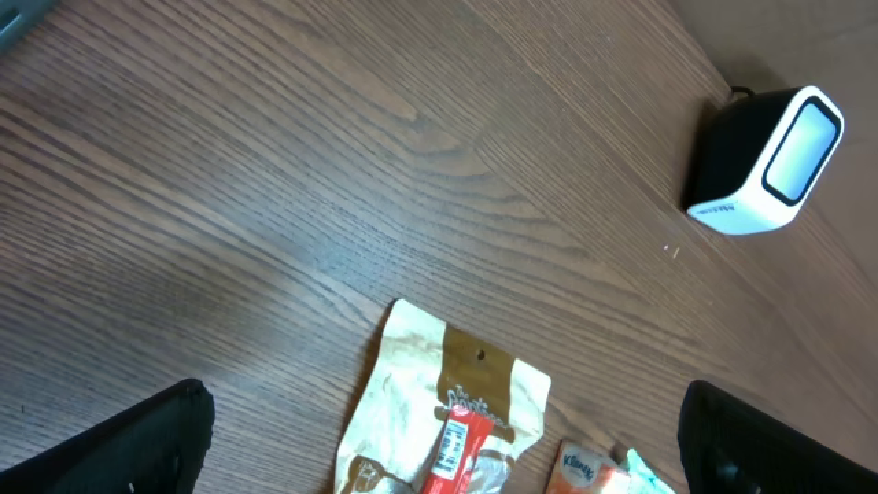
### In the wrist camera, up or down from the end effector centerline, how far is the barcode?
The barcode is 16.3 cm down.

### How far should I advance the hand so its fingertips are level with the barcode?
Looks like 11.2 cm.

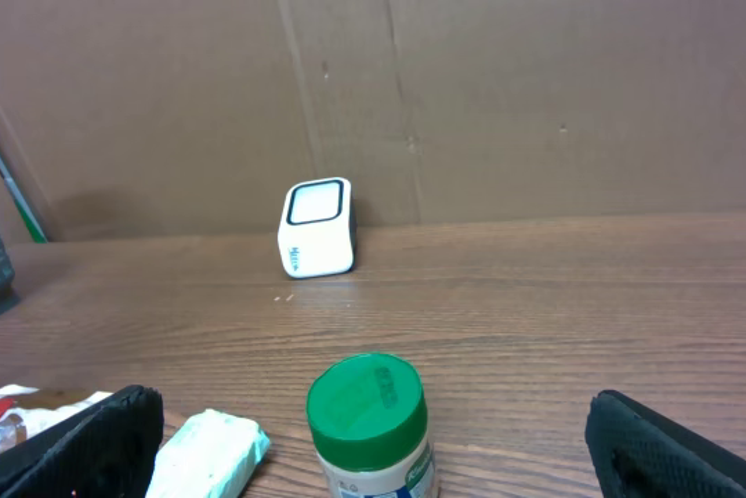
### How far should I advance the hand so its fingertips are level with the green-lidded jar?
Looks like 11.3 cm.

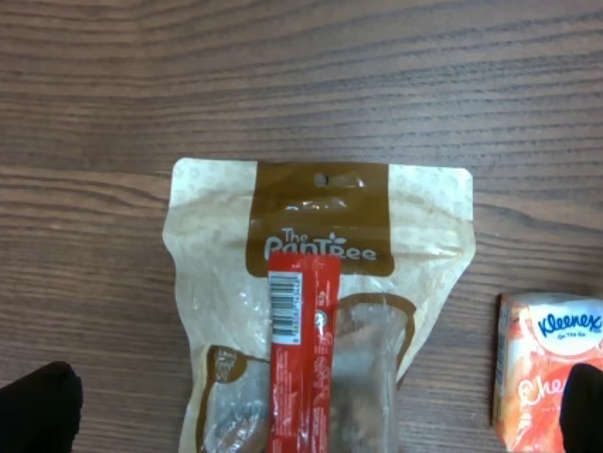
### How far should I advance the hand so its fingertips are level with the orange Kleenex tissue pack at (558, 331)?
Looks like 10.3 cm.

